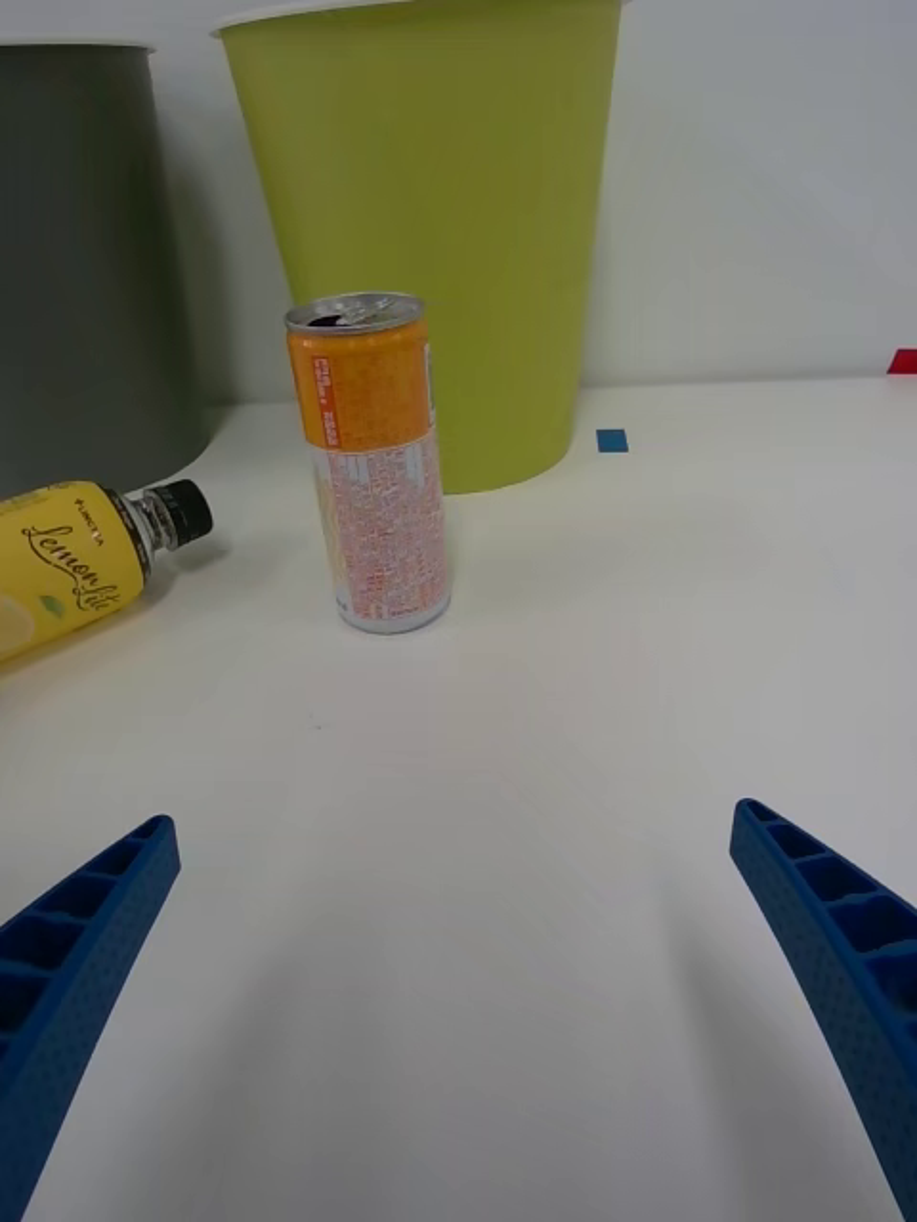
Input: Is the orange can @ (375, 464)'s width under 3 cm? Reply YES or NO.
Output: NO.
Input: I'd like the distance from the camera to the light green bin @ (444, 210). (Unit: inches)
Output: It's 13.6 in away.
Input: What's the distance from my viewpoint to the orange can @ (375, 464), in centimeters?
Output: Its depth is about 28.3 cm.
